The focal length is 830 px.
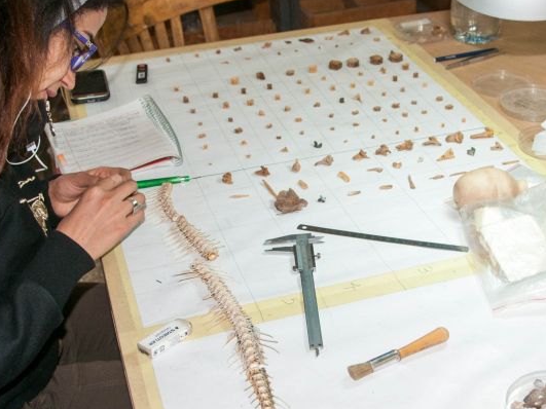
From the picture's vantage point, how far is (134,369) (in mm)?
1142

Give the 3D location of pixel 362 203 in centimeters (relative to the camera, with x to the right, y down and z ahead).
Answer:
(16, 0, 147)

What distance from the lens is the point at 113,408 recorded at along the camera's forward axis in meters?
1.40

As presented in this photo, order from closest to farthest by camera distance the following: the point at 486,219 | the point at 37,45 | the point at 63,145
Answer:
the point at 37,45 → the point at 486,219 → the point at 63,145

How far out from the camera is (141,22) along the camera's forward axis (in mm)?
2244

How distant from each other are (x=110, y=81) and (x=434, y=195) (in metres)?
0.92

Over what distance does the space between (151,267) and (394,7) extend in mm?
1945

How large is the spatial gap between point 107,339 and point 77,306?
0.13 m

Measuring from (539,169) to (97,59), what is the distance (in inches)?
44.6

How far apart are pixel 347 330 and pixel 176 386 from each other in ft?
0.83

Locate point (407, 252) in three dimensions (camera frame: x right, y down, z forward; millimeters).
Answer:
(216, 76, 1337)

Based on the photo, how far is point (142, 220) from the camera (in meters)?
1.45

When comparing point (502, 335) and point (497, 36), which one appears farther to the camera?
point (497, 36)

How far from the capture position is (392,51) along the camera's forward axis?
6.73 feet

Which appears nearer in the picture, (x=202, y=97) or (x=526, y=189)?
(x=526, y=189)

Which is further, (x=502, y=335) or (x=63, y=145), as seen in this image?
(x=63, y=145)

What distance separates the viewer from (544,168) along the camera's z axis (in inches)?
60.0

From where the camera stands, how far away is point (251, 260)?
4.41 ft

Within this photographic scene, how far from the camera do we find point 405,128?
171 centimetres

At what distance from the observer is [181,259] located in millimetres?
1356

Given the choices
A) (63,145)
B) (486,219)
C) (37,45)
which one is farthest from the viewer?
(63,145)

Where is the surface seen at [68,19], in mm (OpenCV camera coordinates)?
(-291, -263, 1158)

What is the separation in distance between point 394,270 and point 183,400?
0.40 metres
